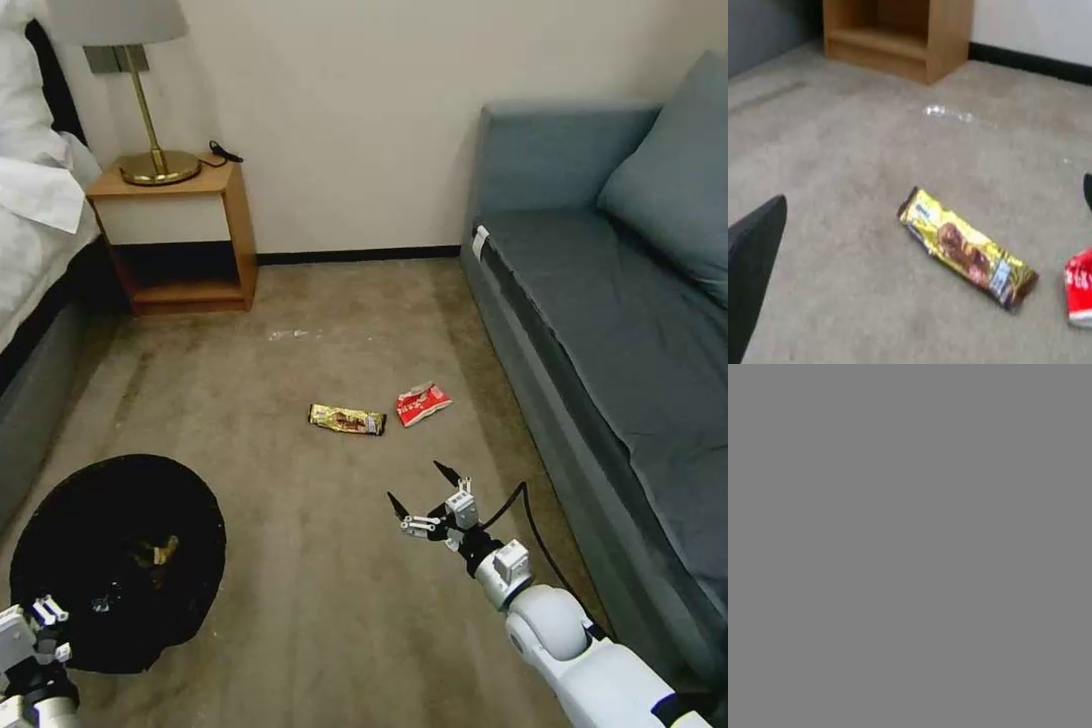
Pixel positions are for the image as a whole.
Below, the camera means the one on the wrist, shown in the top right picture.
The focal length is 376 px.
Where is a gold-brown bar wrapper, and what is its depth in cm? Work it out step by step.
Position in the image: (966, 247)
Opposite edges: (901, 204), (1026, 294)
Size in pixels = √((1026 - 901)² + (294 - 204)²) = 154 px
Actual size ≈ 20.4 cm
Distance from the camera = focal length × actual size / size in pixels = 376 × 20.4 / 154 = 49.8 cm
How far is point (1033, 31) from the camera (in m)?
1.218
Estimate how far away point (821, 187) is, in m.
0.640
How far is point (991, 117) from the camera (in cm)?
92.7
